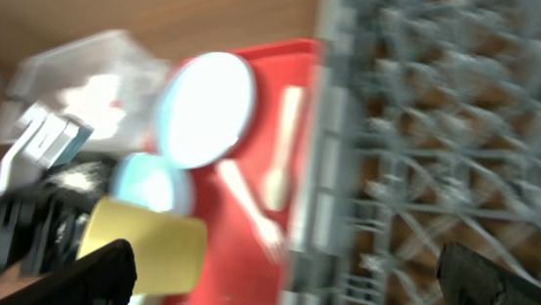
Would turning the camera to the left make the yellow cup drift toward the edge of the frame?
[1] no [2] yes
[1]
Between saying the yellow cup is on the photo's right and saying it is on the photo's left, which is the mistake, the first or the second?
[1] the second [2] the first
[2]
